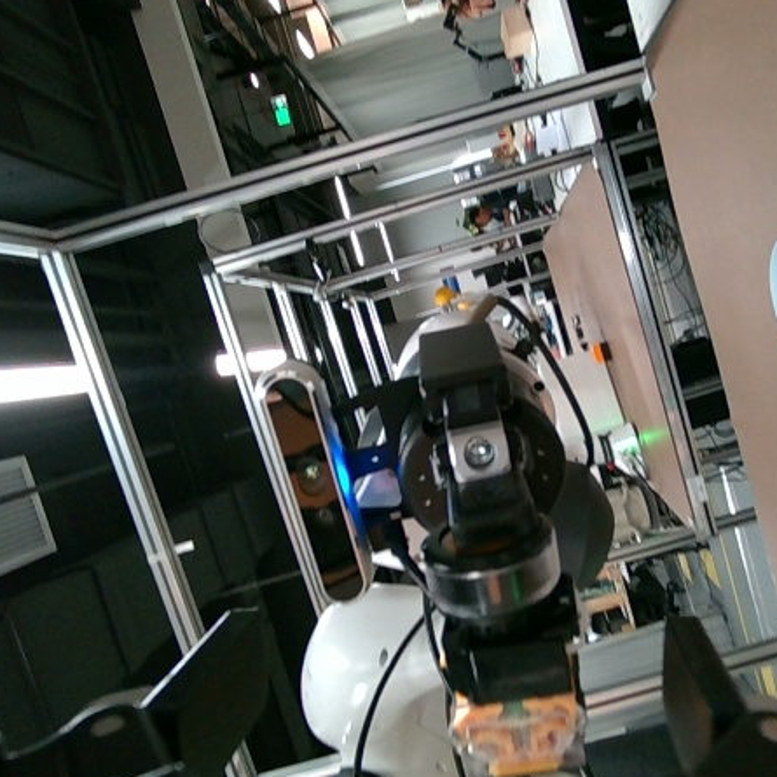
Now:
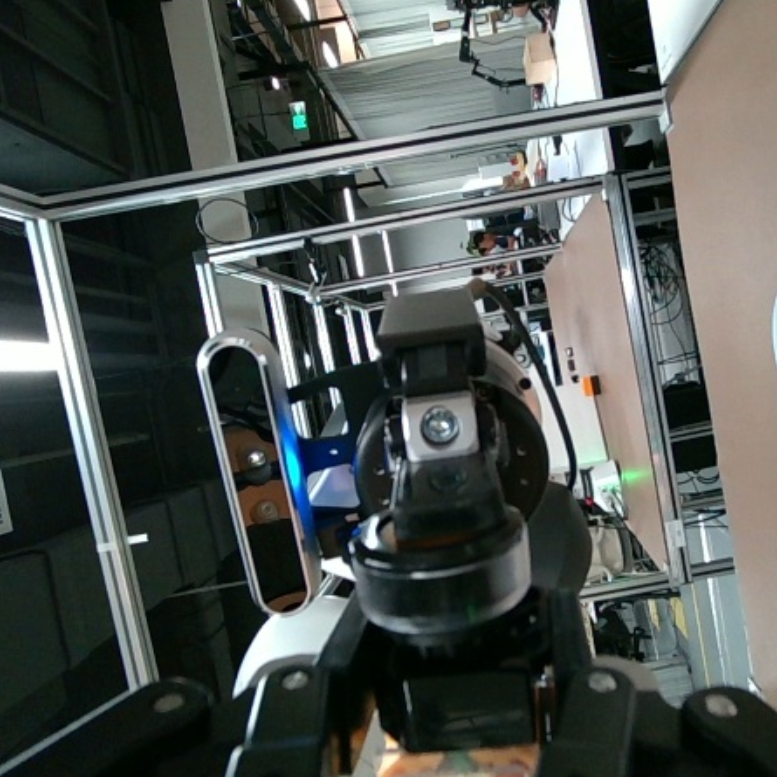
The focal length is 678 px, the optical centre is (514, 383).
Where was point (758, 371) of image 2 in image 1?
[761, 327]
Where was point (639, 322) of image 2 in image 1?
[642, 285]
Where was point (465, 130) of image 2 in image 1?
[453, 119]
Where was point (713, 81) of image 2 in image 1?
[690, 47]
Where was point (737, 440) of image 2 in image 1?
[747, 396]
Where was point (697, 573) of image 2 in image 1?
[723, 525]
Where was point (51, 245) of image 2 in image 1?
[67, 276]
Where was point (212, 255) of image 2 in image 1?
[217, 266]
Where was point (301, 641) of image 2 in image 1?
[363, 625]
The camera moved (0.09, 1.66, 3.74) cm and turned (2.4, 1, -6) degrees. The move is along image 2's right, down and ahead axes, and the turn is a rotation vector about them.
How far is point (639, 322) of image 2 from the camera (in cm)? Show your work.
Same point in image 1: (642, 285)
Lens distortion: small
With the camera's turn undone = (642, 285) rotated by (-2.4, -1, 6) degrees = (637, 327)
Disparity in y = 327 - 322 = 5 px, too small to triangulate
Depth by eye ≈ 204.2 cm
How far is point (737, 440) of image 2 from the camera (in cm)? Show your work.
Same point in image 1: (747, 396)
Lens distortion: small
With the camera's turn undone = (747, 396) rotated by (-2.4, -1, 6) degrees = (730, 448)
Disparity in y = 448 - 440 = 8 px, too small to triangulate
Depth by eye ≈ 117.9 cm
